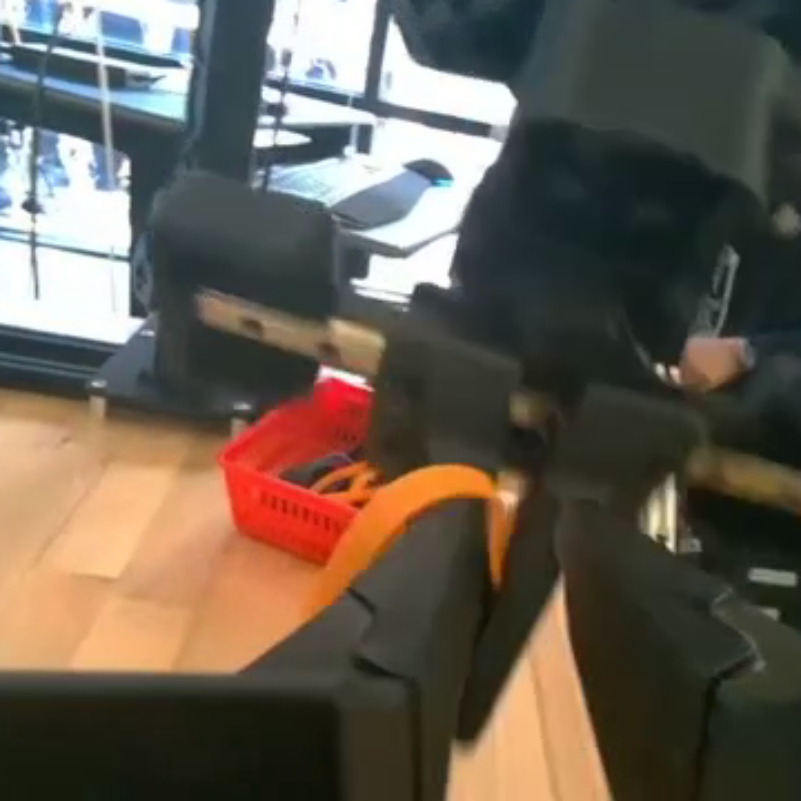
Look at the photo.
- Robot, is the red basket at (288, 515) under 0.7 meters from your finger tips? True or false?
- True
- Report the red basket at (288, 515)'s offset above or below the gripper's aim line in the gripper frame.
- Down 0.151 meters
